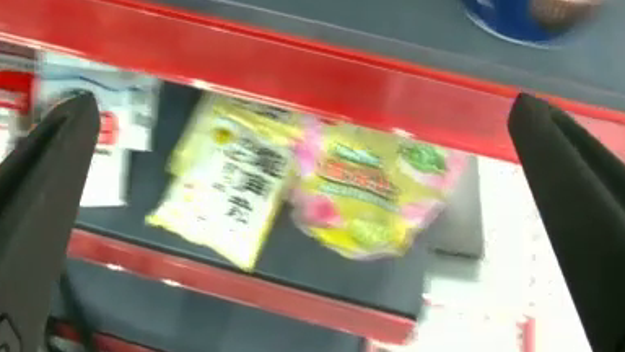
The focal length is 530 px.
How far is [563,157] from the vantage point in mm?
107

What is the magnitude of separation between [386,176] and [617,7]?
0.283 m

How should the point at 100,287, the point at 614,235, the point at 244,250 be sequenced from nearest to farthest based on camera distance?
the point at 614,235 → the point at 244,250 → the point at 100,287

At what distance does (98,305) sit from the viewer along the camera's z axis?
974 mm

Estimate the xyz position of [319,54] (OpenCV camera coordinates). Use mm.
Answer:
(3, -60, 261)

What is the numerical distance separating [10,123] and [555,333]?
62.0cm

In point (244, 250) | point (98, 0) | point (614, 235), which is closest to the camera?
point (614, 235)

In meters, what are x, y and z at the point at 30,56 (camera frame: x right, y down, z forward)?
(-0.390, -0.164, 0.690)

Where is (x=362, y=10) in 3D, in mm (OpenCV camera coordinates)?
(25, -83, 266)

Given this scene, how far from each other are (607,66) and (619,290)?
212 mm

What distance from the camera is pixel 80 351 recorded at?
980 millimetres

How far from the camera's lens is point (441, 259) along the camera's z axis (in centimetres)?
116.8

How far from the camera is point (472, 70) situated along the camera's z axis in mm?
261

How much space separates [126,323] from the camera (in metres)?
0.967

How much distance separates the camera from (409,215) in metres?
0.574

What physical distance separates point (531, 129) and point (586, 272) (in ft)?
0.109

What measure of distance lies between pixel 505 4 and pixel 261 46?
0.386 ft

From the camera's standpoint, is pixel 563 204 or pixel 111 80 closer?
pixel 563 204

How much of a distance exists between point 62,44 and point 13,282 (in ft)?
0.776

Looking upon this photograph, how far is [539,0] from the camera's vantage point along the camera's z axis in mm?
245

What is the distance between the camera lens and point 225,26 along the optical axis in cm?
25.9

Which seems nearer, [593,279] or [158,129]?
[593,279]

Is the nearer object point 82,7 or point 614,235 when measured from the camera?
point 614,235
